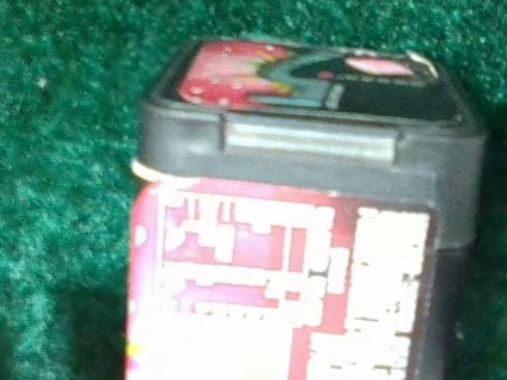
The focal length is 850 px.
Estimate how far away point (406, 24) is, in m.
0.133
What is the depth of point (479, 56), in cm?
13.6
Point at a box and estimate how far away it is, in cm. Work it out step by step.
Pixel: (303, 222)
Edge pixels: (131, 257), (461, 279)
Size in the image = √((461 - 131)² + (279 - 257)²) = 331 px
Real size ≈ 3.8 cm
Depth = focal length · real size / size in the image = 850 · 3.8 / 331 = 9.8 cm
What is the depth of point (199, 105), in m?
0.094
